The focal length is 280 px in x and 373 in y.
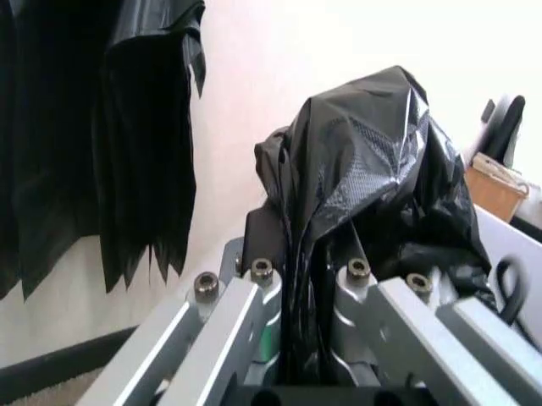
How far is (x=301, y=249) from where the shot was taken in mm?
106

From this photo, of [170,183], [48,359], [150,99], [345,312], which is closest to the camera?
[345,312]

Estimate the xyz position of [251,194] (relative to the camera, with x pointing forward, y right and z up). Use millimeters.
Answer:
(578, -36, 17)

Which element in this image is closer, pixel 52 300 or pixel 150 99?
pixel 150 99

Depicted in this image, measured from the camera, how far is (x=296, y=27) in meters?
0.49

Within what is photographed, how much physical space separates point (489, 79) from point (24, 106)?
5.558 ft

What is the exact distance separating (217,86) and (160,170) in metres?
0.16

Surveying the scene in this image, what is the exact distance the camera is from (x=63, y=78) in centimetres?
23.7

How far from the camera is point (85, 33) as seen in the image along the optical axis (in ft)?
0.77

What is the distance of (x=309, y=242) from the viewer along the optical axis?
10.5 centimetres

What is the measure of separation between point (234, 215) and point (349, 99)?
0.46 meters

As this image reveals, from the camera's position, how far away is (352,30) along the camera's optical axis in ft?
1.91

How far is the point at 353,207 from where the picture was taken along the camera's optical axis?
10.5 centimetres

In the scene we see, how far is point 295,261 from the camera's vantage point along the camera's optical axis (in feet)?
0.34

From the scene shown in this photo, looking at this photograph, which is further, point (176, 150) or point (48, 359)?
point (48, 359)

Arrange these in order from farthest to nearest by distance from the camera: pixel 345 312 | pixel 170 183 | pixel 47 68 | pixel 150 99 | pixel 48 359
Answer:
pixel 48 359, pixel 170 183, pixel 150 99, pixel 47 68, pixel 345 312

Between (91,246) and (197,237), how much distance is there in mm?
176

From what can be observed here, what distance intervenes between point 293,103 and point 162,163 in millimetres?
313

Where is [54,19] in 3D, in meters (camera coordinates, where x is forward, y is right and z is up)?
(0.220, -0.173, 0.113)

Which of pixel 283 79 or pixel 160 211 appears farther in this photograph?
pixel 283 79

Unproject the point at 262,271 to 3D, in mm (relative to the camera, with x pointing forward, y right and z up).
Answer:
(93, -2, -17)

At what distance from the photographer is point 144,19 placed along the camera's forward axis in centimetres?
25.0

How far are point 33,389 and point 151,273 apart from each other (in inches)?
8.24
